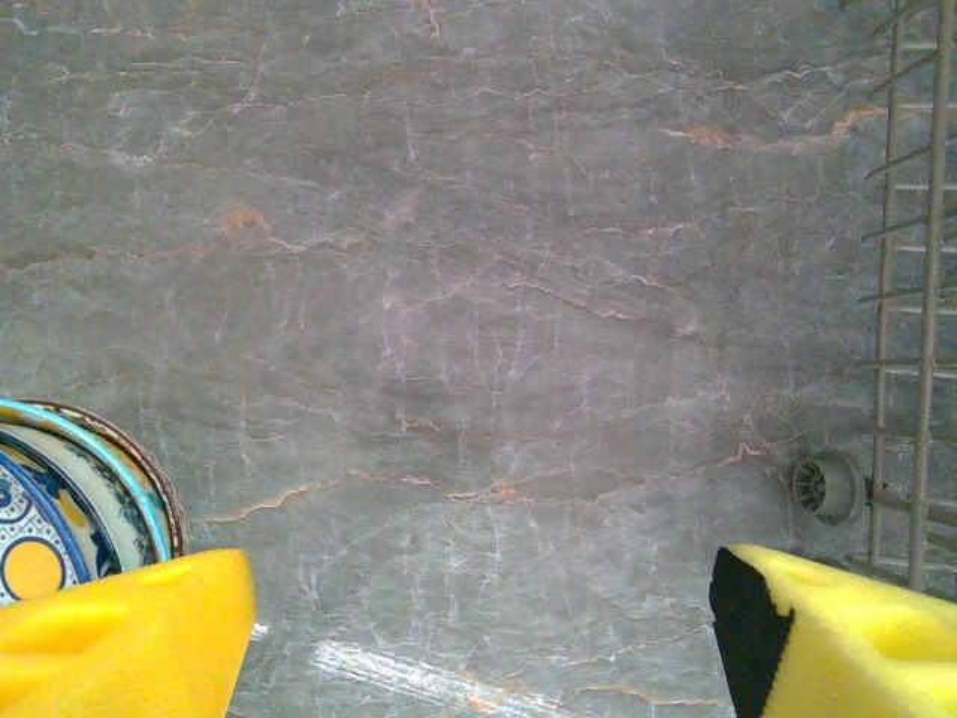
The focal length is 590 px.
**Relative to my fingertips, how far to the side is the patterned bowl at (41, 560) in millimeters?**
Left by 155 millimeters.

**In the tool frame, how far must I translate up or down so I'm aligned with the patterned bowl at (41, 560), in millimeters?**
Down by 82 millimeters.

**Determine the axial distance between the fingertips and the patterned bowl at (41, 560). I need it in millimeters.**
Around 84 millimeters.

